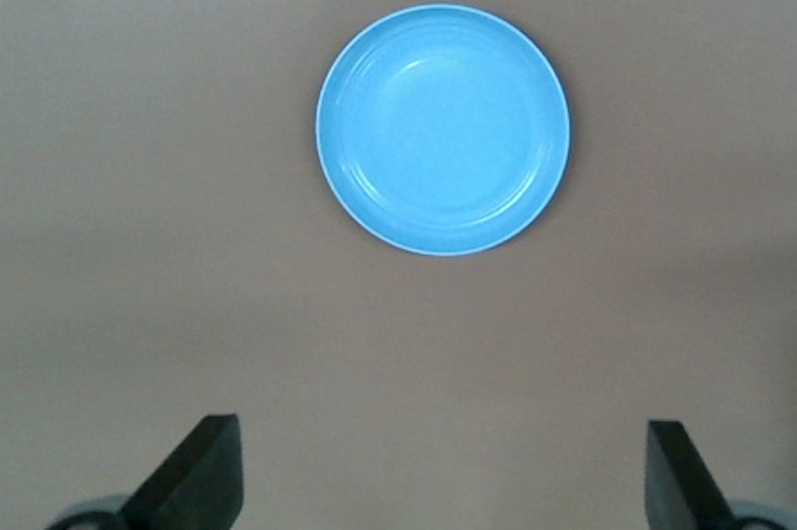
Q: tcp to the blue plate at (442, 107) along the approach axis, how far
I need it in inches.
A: 15.8 in
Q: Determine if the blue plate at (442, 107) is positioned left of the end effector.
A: Yep
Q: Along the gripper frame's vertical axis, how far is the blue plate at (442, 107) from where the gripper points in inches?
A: Up 3.0 in
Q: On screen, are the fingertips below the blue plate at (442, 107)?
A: Yep
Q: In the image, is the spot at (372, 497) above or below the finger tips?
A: Below
